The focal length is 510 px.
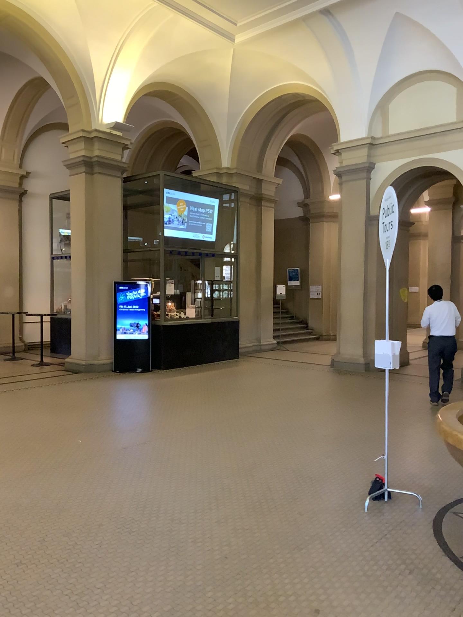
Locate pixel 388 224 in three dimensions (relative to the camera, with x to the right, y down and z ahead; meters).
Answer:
(1.28, -0.63, 4.17)

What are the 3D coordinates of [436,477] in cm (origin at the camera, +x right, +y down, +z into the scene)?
(179, 153, 446)

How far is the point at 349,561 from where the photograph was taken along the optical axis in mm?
3121

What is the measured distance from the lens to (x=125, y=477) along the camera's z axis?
444 cm

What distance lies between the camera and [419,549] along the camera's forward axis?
3.27 m

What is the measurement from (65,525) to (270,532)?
1.42m

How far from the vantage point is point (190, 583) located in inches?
113

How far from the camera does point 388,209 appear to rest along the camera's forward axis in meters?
4.14

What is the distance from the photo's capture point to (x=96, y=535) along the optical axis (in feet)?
11.3

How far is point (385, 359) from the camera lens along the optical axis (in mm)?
3951

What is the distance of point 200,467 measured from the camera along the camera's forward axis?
184 inches

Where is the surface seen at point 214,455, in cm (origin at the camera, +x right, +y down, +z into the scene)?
(-15, 150, 499)

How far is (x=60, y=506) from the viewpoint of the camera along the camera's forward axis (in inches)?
152

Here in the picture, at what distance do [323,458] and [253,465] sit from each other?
691mm
